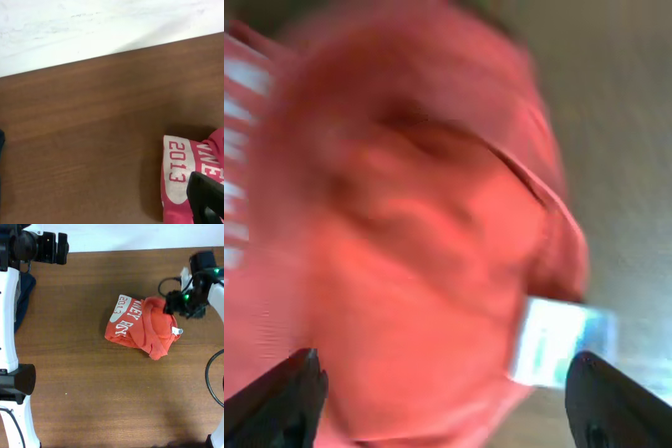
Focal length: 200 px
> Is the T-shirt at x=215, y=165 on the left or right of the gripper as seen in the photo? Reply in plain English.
To line up with the T-shirt at x=215, y=165, the gripper must shift right.
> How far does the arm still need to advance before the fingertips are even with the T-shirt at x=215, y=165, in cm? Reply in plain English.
The axial distance from the jaws to the T-shirt at x=215, y=165 is 21.2 centimetres.
